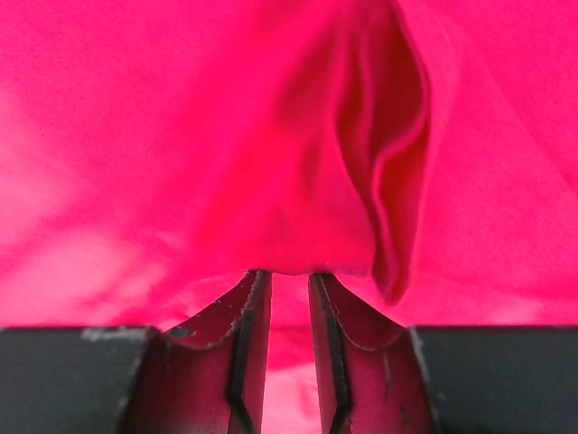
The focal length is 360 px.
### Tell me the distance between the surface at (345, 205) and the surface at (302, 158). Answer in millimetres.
approximately 25 millimeters

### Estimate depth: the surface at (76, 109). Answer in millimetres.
approximately 132 millimeters

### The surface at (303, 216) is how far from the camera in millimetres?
approximately 145 millimeters

